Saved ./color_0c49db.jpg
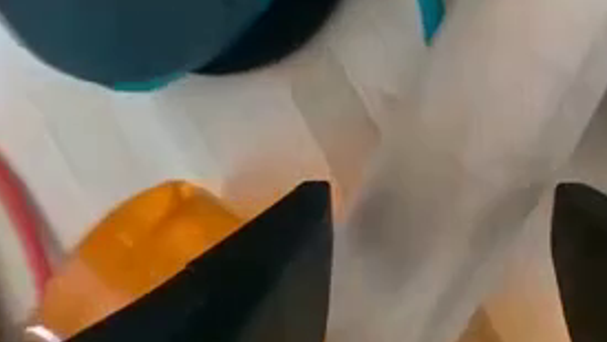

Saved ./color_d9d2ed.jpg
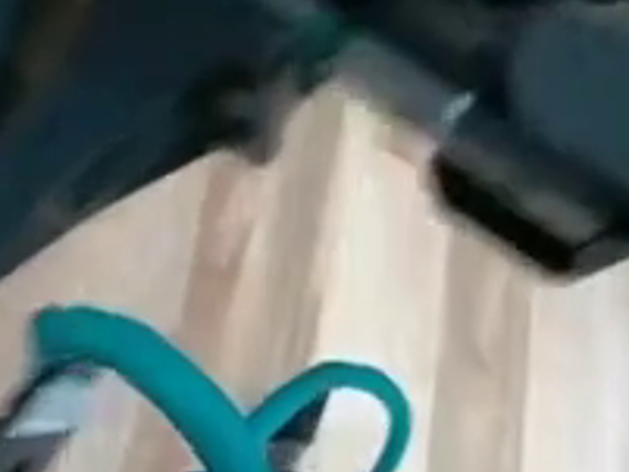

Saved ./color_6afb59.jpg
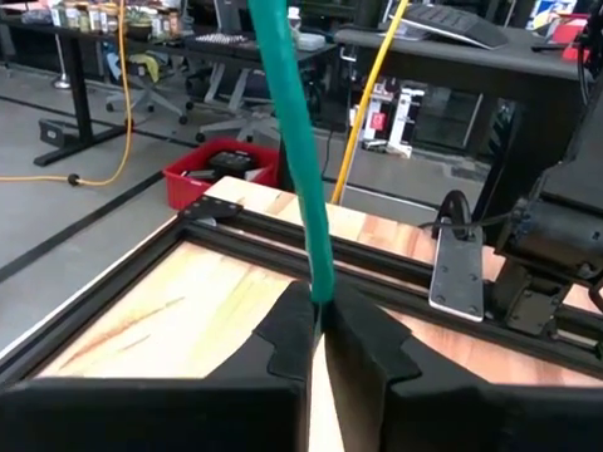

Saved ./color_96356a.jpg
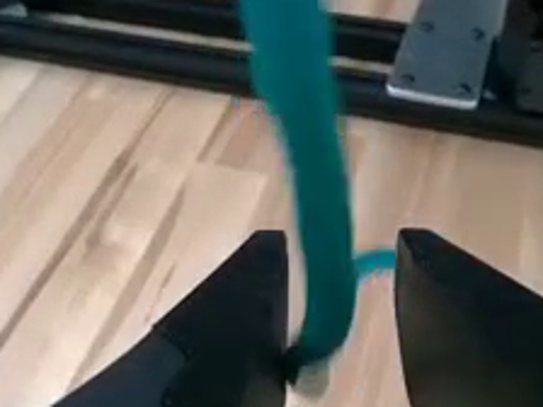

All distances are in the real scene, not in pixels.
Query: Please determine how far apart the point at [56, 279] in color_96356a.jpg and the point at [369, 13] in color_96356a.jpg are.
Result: approximately 27.6 centimetres
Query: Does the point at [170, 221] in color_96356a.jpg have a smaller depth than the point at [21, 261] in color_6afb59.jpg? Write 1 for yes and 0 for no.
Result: 1
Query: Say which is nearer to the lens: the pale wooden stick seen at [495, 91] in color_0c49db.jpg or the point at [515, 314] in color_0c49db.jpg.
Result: the pale wooden stick seen at [495, 91] in color_0c49db.jpg
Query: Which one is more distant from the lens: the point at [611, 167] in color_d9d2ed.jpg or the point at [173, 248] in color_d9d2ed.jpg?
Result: the point at [173, 248] in color_d9d2ed.jpg
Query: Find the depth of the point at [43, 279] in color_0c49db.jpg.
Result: approximately 18.7 centimetres
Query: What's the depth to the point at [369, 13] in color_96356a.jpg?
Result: approximately 52.3 centimetres
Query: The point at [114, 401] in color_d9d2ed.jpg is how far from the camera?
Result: approximately 30.1 centimetres
